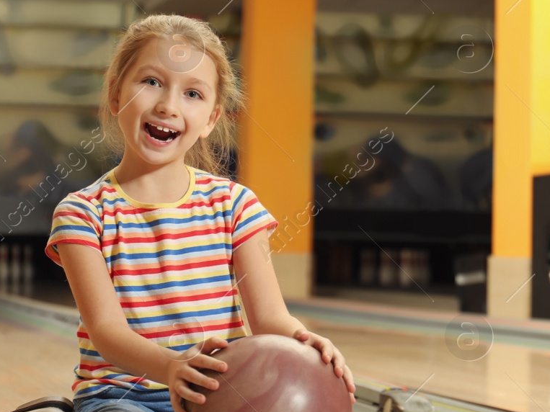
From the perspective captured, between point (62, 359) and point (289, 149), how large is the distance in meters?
5.25

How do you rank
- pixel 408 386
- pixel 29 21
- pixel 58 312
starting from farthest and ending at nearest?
pixel 29 21, pixel 58 312, pixel 408 386

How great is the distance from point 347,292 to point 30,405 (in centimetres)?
819

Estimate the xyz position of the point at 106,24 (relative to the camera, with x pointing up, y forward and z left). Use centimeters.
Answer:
(171, 1118, 158)

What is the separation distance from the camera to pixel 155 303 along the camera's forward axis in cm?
169

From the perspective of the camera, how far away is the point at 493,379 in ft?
10.6

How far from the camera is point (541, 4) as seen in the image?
535 cm

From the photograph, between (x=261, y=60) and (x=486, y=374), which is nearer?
(x=486, y=374)

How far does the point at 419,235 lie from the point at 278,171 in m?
2.90

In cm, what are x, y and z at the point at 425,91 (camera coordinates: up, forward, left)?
(114, 1169, -149)

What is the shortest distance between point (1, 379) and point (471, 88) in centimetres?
913

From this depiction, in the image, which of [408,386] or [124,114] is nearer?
[124,114]

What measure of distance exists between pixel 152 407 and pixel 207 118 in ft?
1.41

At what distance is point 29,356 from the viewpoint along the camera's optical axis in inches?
157

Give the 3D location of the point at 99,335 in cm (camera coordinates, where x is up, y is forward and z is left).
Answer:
(-17, 162, 24)

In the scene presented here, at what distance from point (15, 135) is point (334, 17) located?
126 inches

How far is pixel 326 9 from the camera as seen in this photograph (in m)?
11.2

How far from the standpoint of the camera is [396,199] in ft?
37.9

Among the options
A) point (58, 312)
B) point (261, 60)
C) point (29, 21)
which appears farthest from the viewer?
point (29, 21)

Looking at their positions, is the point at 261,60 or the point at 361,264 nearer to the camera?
the point at 261,60

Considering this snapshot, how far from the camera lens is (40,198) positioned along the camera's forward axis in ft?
36.9

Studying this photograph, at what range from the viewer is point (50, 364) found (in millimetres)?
3702

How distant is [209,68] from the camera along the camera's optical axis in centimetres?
175
